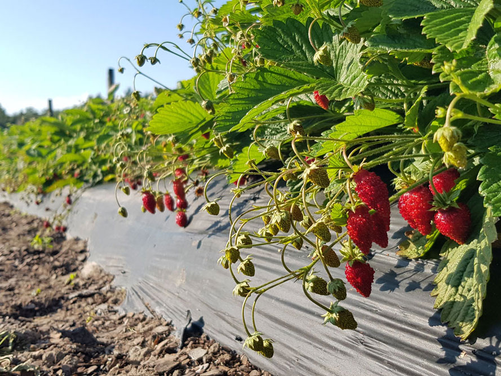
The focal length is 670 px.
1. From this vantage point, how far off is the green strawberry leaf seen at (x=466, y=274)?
Close to 28.8 centimeters.
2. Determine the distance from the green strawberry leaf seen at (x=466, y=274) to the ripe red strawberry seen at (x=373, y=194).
It's about 6.4 centimeters.
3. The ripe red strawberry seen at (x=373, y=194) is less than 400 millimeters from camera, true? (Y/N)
Y
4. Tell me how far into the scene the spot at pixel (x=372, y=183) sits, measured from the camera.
Looks like 26.0 centimeters.
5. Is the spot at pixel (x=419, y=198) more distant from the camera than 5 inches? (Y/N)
Y
